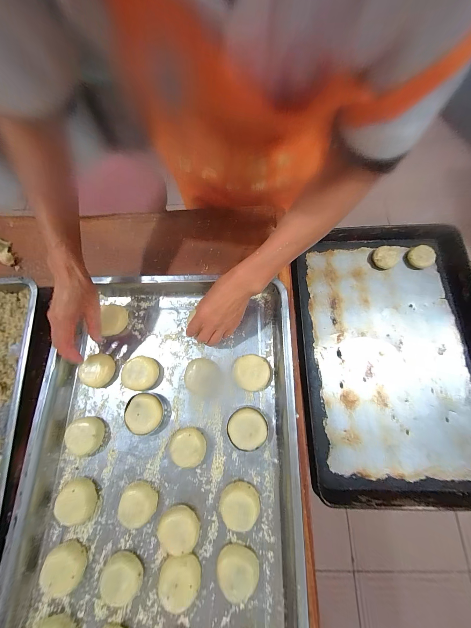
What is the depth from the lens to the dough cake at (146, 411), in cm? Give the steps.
Opposite edges: (143, 392), (143, 435)
Actual size across the view ≈ 6.9 cm
Size in pixels = 435 − 392 = 43 px
Focal length ≈ 230 px
Distance from the camera = focal length × actual size ÷ size in pixels = 230 × 6.9 ÷ 43 = 36.9 cm
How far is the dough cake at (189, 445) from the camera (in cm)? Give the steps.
Opposite edges: (187, 427), (187, 468)
Actual size across the view ≈ 6.4 cm
Size in pixels = 468 − 427 = 41 px
Distance from the camera = focal length × actual size ÷ size in pixels = 230 × 6.4 ÷ 41 = 35.9 cm
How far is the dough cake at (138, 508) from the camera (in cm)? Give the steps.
Opposite edges: (137, 481), (137, 529)
Actual size across the view ≈ 7.1 cm
Size in pixels = 529 − 481 = 48 px
Distance from the camera = focal length × actual size ÷ size in pixels = 230 × 7.1 ÷ 48 = 34.0 cm
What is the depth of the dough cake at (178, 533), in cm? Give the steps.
Opposite edges: (178, 504), (178, 556)
Actual size across the view ≈ 7.3 cm
Size in pixels = 556 − 504 = 52 px
Distance from the camera = focal length × actual size ÷ size in pixels = 230 × 7.3 ÷ 52 = 32.3 cm
